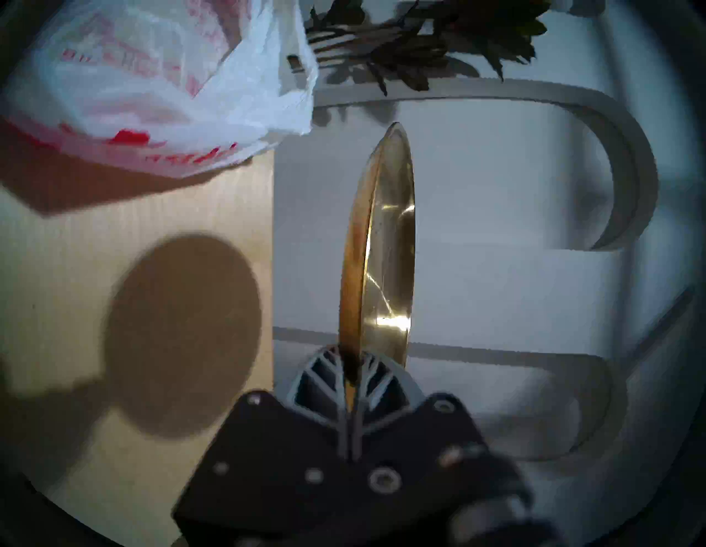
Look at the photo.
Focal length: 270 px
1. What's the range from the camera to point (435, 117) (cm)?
I'd say 138.0 cm.
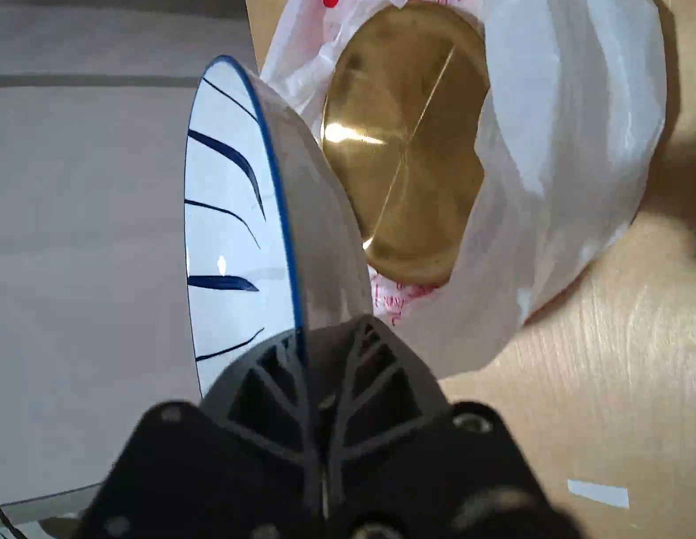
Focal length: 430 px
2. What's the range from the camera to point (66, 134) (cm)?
I'd say 123.3 cm.
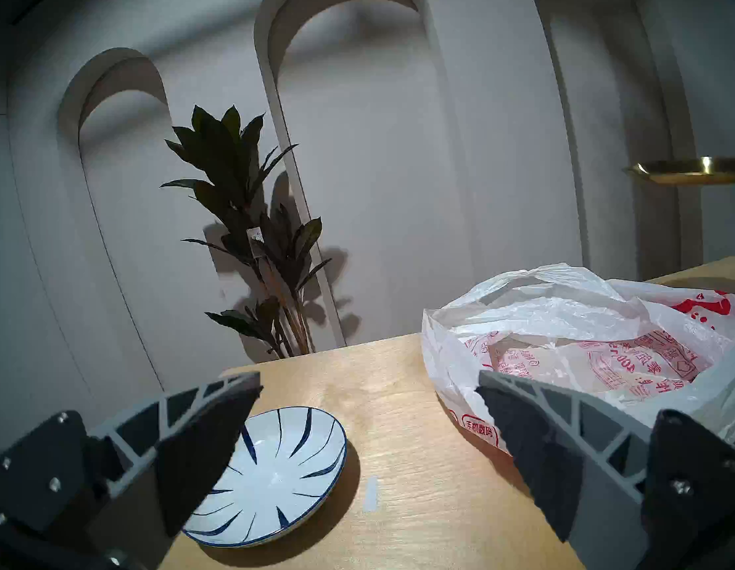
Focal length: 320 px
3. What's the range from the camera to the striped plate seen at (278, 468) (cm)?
I'd say 36.8 cm.
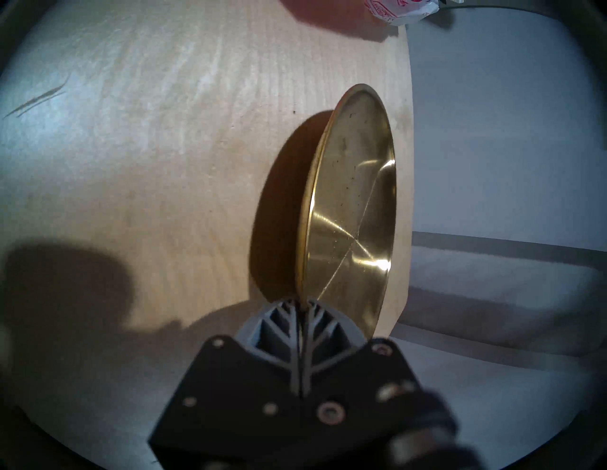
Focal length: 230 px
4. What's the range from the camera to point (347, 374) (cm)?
I'd say 6.2 cm.
